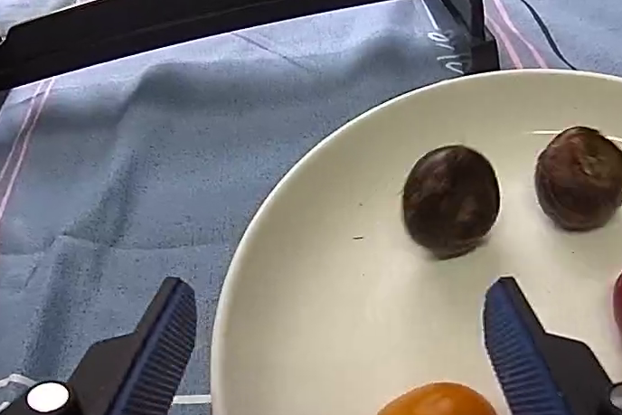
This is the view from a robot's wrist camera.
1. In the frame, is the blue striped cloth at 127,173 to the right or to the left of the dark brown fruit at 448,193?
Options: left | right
left
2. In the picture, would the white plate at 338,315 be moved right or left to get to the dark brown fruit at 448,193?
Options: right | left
right
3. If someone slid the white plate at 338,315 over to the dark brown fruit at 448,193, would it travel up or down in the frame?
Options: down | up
up
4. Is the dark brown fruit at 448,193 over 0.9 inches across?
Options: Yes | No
Yes
